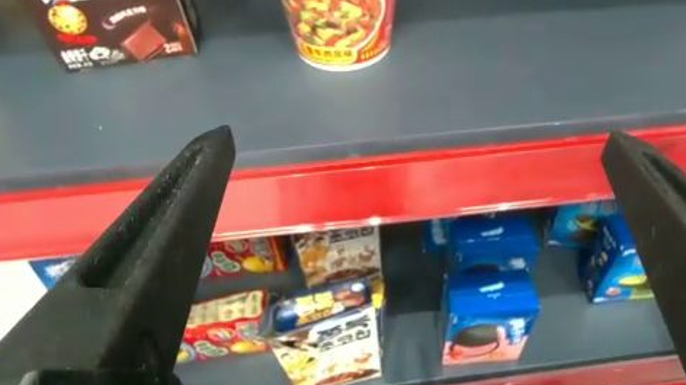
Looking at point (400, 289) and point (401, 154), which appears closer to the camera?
point (401, 154)

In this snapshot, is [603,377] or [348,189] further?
[603,377]

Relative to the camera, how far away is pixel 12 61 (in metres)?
0.325

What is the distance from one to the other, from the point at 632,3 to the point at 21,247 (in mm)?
443

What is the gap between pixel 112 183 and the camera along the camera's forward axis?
0.866 ft

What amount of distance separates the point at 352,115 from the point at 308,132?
0.092ft

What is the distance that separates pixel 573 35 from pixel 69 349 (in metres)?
0.349

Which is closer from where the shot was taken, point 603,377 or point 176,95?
point 176,95

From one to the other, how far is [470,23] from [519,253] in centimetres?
25.8

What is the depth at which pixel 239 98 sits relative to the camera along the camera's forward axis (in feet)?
0.952

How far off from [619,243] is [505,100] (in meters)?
0.360

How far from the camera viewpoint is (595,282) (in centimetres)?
57.7

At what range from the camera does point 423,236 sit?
62.3cm

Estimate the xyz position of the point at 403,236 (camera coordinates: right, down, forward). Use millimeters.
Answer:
(82, 56, 629)

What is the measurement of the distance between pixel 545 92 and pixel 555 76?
0.019m

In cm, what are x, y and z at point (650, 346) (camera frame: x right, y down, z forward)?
(37.0, 18.6, 55.7)

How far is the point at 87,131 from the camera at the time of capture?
0.917ft

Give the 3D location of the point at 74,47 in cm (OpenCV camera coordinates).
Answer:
(-16.0, -8.8, 30.0)

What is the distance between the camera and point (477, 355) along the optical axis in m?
0.527

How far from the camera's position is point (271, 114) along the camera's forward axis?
27.9 centimetres

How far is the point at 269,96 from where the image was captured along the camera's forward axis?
289mm
